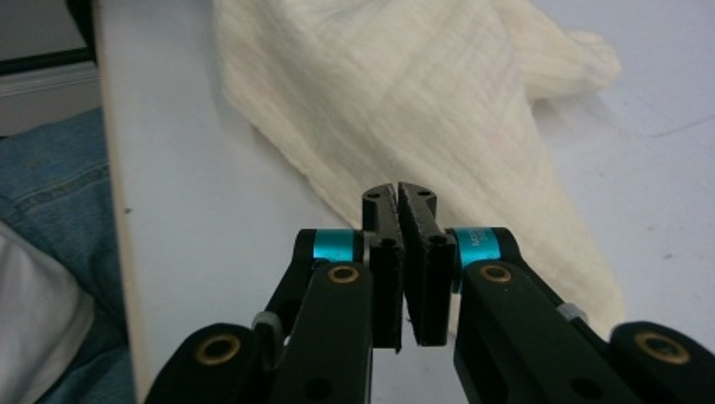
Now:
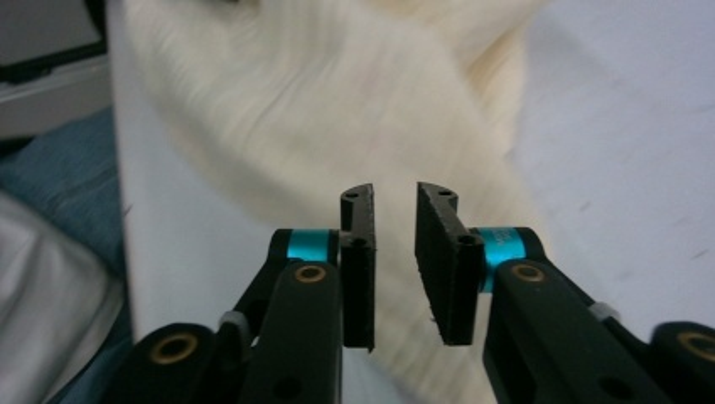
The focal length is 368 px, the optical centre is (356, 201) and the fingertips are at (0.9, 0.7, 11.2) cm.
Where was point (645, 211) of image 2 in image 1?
[620, 219]
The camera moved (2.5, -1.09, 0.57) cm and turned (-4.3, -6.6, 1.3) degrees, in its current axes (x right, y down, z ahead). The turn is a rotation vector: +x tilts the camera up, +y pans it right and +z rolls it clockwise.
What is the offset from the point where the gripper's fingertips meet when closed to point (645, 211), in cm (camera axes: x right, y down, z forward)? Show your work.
Match in image 1: (620, 219)
Lens distortion: small
Without the rotation = (620, 219) rotated by (4.3, 6.6, -1.3) degrees = (690, 185)
Disparity in x = 690 - 645 = 45 px
Pixels from centre = 690 - 356 = 334 px
Depth = (focal length * move right - pixels from centre * move ahead) / disparity = (368 * 2.5 - 334 * 0.57) / 45 = (920 - 190.38) / 45 = 729.62 / 45 = 16.2 cm
Right of the camera = (x - centre x) * depth / focal length = (645 - 356) * 16.2 / 368 = 12.7 cm
Down from the camera = (y - centre y) * depth / focal length = (211 - 201) * 16.2 / 368 = 0.4 cm
Offset = (right, down, depth) - fingertips = (12.7, 0.4, 16.2) - (0.9, 0.7, 11.2) = (11.8, -0.3, 5.0) cm
If I closed now, would that point be between the fingertips? no
